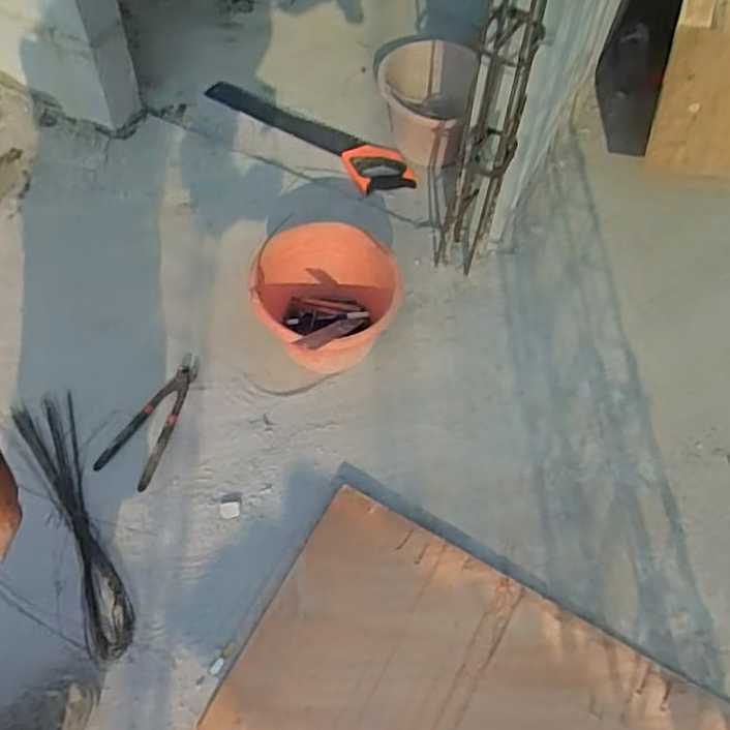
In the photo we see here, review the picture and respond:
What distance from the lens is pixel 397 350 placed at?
1.210 m

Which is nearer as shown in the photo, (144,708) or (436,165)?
(144,708)

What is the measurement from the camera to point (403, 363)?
1.198 metres

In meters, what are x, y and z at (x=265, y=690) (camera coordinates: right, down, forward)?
(-0.133, 0.435, 0.923)

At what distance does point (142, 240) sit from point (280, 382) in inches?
18.47

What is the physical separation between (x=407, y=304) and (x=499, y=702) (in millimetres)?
663

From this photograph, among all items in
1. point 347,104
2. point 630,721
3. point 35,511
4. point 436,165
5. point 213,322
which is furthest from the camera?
point 347,104

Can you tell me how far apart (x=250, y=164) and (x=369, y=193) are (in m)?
0.258

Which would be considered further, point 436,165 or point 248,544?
point 436,165

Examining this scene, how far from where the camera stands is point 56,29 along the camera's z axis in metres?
1.362

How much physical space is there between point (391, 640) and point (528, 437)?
39.4cm

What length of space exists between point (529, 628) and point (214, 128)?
1.218m

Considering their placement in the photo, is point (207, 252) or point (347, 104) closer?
point (207, 252)

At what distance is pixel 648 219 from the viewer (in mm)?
1330

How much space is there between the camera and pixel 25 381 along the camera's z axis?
1.188m

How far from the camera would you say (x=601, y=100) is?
5.126ft

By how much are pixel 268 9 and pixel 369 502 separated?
1.350 metres

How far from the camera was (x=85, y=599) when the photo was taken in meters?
0.990

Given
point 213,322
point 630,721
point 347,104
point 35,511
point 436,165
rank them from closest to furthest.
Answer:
1. point 630,721
2. point 35,511
3. point 213,322
4. point 436,165
5. point 347,104

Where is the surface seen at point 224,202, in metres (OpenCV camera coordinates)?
(-0.293, -0.340, 1.442)

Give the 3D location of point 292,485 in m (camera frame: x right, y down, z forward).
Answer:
(-0.114, 0.188, 1.079)

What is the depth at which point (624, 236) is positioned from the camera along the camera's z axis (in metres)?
1.340

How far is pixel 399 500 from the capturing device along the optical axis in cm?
107.4
